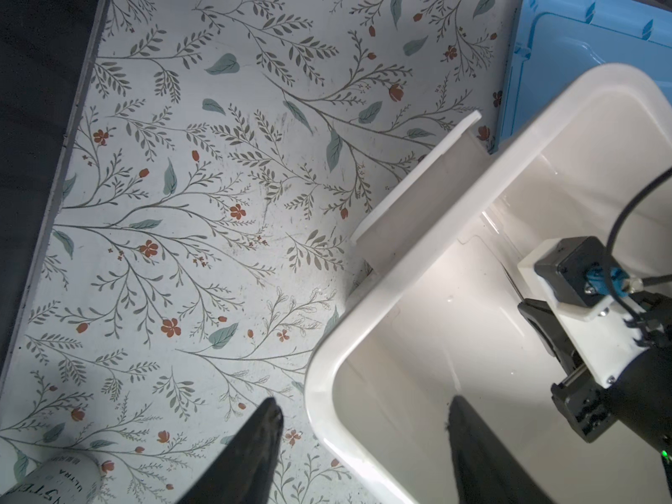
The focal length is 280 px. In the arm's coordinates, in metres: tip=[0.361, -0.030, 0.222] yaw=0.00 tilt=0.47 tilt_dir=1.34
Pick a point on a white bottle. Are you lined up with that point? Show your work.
White bottle: pixel (55, 476)
Going straight down, the gripper lands at: (337, 302)
Gap right in the picture ~ -0.246 m
Gap up in the picture ~ -0.131 m
Picture right, in the arm's axes = (cos(yaw), sin(yaw)) = (cos(0.00), sin(0.00)) = (1.000, 0.000)
Picture up, in the arm's axes = (-sin(yaw), cos(yaw)) = (0.000, 1.000)
Move = gap right * picture right + gap up * picture up = -0.246 * (1.000, 0.000) + (-0.131) * (0.000, 1.000) = (-0.246, -0.131) m
Target = tip + move = (0.361, -0.030) + (-0.246, -0.131) = (0.115, -0.161) m
Length of the move = sqrt((-0.246)**2 + (-0.131)**2) = 0.279 m
Lined up (within 0.02 m)? 0.279 >= 0.02, so no
